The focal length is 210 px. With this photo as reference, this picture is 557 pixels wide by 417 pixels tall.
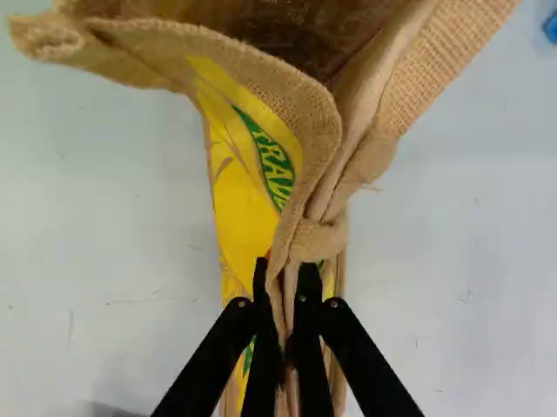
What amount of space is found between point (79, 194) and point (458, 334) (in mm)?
821

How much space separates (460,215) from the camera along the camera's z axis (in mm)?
405

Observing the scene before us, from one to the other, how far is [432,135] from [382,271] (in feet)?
0.895

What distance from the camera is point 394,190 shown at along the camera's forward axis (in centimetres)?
39.0

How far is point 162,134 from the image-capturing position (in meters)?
0.354

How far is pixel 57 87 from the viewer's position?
13.09 inches

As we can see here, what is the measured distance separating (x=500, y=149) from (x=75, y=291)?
86.7cm

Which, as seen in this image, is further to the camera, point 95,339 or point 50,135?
point 95,339

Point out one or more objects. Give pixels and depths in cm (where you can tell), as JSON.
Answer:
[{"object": "bag", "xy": [232, 195]}, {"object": "floor", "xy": [105, 217], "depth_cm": 37.4}]

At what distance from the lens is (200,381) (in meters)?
0.086

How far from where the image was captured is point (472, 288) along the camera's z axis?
17.16 inches

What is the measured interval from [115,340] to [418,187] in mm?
676

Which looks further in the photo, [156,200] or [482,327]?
[482,327]

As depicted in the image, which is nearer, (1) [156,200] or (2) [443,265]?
(1) [156,200]

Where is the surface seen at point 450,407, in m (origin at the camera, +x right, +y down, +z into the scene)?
(0.415, 0.479, 0.493)

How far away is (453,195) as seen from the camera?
1.303 feet

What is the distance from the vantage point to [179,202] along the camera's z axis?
14.78 inches

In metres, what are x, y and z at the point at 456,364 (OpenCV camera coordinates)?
(0.403, 0.349, 0.470)
